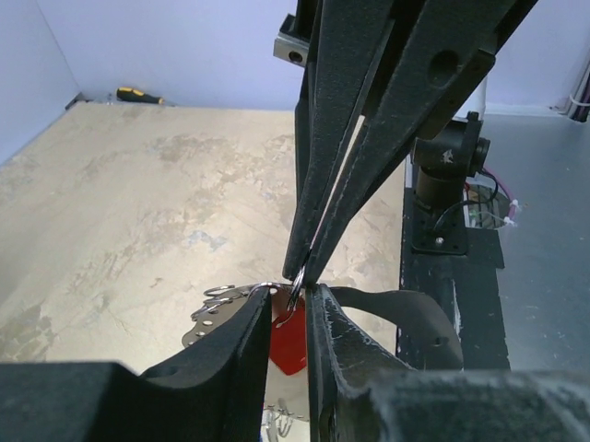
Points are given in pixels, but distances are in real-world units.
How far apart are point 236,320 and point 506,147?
2.181 ft

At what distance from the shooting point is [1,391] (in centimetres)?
3.4

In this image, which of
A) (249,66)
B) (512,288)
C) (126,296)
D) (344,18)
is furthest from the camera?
(249,66)

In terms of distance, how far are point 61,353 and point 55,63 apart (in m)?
0.677

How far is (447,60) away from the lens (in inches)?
4.19

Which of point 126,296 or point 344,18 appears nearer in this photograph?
point 344,18

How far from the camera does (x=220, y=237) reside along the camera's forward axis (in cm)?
56.1

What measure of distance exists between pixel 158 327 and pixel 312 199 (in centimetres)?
40.1

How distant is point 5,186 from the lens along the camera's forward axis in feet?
2.262

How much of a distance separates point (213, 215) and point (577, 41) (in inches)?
25.71

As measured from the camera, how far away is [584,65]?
0.644 meters

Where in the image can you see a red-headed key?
(289, 339)

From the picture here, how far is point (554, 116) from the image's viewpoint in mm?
697

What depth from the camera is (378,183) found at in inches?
4.98

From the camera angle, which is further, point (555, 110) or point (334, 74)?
point (555, 110)

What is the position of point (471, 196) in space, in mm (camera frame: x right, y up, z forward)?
(254, 35, 560)

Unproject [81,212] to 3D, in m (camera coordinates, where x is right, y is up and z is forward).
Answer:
(-0.328, 0.013, 0.625)

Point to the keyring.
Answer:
[260, 285]

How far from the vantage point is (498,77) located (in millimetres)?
698
